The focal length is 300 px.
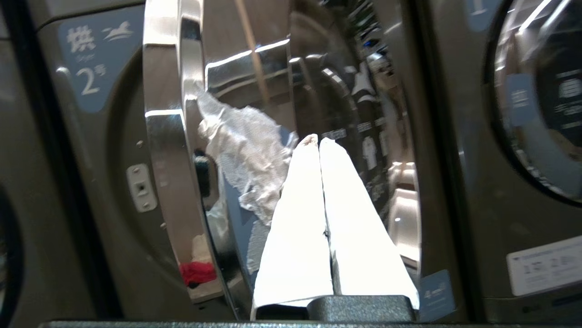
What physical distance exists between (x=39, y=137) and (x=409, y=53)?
0.69 m

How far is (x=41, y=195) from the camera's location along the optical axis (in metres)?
0.51

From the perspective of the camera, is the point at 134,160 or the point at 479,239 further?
the point at 479,239

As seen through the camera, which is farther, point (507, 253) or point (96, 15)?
point (507, 253)

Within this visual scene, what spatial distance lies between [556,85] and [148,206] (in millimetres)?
771

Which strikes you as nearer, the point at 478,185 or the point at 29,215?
the point at 29,215

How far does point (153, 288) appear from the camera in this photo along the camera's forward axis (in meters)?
0.52

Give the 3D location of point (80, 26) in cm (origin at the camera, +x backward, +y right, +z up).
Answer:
(-48.6, -34.5, 23.0)

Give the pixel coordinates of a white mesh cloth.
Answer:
[241,145]

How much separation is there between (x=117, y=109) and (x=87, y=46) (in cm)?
11.0

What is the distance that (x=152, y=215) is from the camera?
531mm

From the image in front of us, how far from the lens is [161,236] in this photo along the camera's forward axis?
1.746 feet

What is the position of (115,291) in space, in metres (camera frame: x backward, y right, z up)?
(-0.543, -0.322, -0.227)

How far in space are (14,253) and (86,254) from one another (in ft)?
0.34

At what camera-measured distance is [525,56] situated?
0.53m

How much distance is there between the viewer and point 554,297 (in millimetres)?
599

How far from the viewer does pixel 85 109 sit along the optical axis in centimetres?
49.4

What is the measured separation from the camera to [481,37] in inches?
21.46
